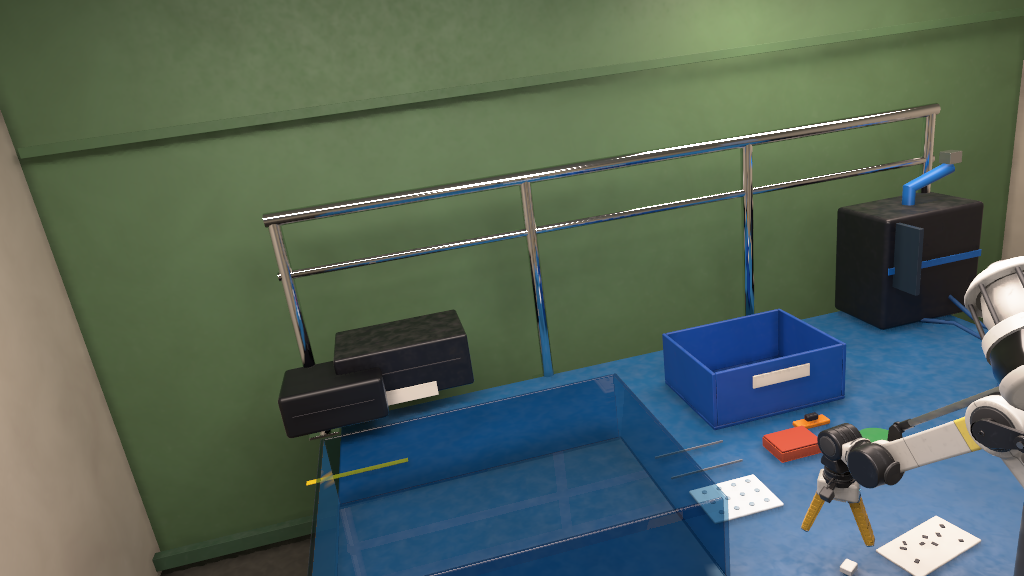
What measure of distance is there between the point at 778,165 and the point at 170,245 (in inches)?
112.04

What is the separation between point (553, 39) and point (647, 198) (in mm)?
863

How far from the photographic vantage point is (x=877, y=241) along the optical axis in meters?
2.818

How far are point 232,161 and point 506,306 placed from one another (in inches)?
53.76

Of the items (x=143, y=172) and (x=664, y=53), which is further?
(x=664, y=53)

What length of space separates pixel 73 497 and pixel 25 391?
0.465 metres

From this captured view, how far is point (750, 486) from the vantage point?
2.014 m

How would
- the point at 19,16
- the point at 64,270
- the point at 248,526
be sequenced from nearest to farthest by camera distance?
the point at 19,16 → the point at 64,270 → the point at 248,526

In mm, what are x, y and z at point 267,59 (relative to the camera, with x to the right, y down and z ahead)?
(-984, -920, 2685)

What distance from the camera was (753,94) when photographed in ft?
10.456

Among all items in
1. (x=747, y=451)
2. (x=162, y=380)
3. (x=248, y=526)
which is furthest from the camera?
(x=248, y=526)

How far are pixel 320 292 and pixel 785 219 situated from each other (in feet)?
7.655

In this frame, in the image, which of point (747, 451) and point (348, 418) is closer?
point (747, 451)

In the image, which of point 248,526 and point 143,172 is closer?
point 143,172

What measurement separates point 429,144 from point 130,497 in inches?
81.33

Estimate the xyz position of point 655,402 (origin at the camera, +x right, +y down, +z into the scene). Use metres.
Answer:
(0.555, 0.442, 2.577)

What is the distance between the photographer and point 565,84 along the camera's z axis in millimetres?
2976

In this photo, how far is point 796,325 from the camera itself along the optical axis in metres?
2.615

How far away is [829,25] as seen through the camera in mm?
3172

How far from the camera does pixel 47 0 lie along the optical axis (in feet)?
8.095

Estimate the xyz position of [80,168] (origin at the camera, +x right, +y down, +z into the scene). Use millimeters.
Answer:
(-1714, -475, 2649)

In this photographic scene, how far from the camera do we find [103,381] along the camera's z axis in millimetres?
2903

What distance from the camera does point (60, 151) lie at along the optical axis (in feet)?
8.308
